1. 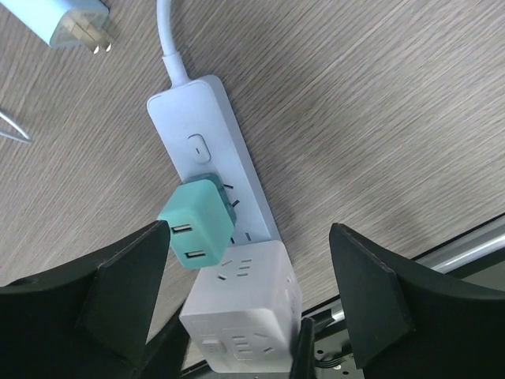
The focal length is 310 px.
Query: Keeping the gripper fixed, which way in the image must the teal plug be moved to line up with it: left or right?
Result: Right.
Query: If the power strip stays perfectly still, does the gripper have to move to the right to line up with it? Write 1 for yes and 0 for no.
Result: 0
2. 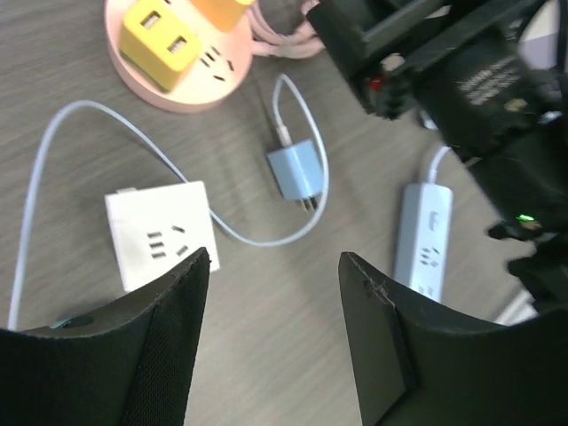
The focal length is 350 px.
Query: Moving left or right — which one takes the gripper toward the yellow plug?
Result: Left.
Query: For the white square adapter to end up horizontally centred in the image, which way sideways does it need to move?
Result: Right.
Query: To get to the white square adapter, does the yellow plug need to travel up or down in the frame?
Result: Down.
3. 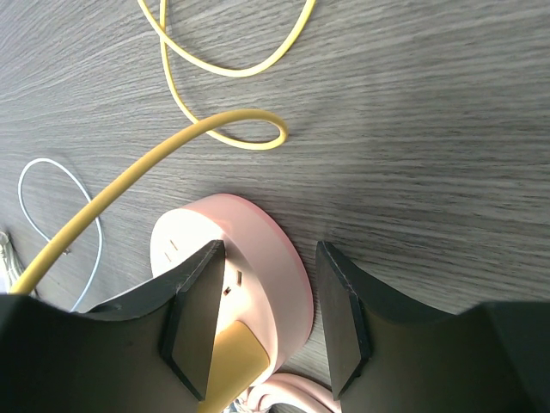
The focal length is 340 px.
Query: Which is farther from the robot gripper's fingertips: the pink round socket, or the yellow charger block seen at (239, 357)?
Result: The yellow charger block.
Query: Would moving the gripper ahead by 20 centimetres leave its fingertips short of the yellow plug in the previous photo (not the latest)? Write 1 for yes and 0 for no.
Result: 0
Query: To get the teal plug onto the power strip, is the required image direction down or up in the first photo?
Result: Up.
